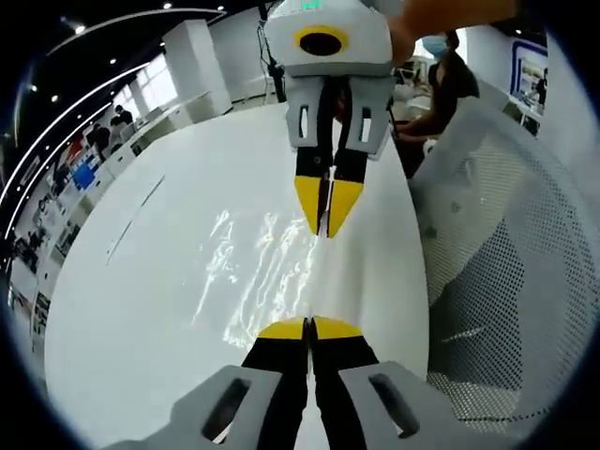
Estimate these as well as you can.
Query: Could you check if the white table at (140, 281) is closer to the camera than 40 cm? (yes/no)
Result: Yes
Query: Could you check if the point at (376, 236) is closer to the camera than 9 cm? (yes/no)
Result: No
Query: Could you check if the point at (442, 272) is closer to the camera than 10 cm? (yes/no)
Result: No
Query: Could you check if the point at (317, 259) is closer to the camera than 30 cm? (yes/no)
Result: Yes
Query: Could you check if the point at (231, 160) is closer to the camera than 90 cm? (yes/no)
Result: Yes
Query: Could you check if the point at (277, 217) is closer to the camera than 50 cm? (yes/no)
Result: Yes
